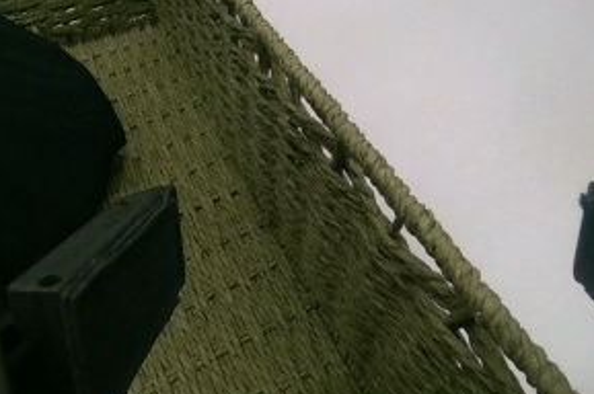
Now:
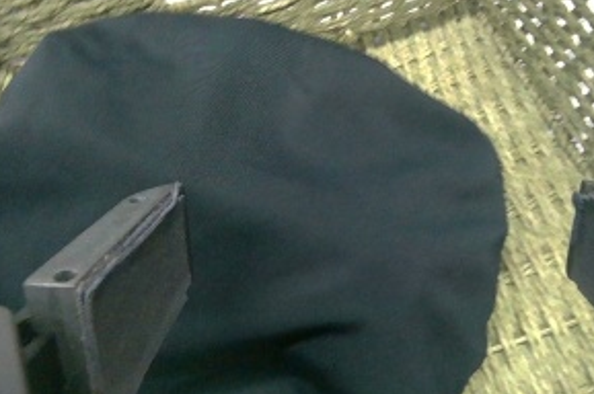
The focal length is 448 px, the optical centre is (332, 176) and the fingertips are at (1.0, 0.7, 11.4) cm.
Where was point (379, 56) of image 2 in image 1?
[70, 52]
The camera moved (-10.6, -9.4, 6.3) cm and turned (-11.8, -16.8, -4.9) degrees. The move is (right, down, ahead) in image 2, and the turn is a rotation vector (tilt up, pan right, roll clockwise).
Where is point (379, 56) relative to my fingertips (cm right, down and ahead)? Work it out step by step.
Same point in image 1: (70, 52)
Lens distortion: small
Without the rotation = (70, 52) rotated by (11.8, 16.8, 4.9) degrees = (225, -50)
Shift in x = 225 − 379 = -154 px
Pixels from centre = 225 − 332 = -107 px
Depth = (focal length × move right − pixels from centre × move ahead) / shift = (448 × (-10.6) − (-107) × 6.3) / (-154) = (-4748.8 − (-674.1)) / (-154) = -4074.7 / (-154) = 26.5 cm
Right of the camera = (x − centre x) × depth / focal length = (379 − 332) × 26.5 / 448 = 2.8 cm
Down from the camera = (y − centre y) × depth / focal length = (56 − 176) × 26.5 / 448 = -7.1 cm
From the fingertips = (right, down, depth) − fingertips = (2.8, -7.1, 26.5) − (1.0, 0.7, 11.4) = (1.8, -7.8, 15.1) cm
If I closed now, would that point be between the fingertips? no
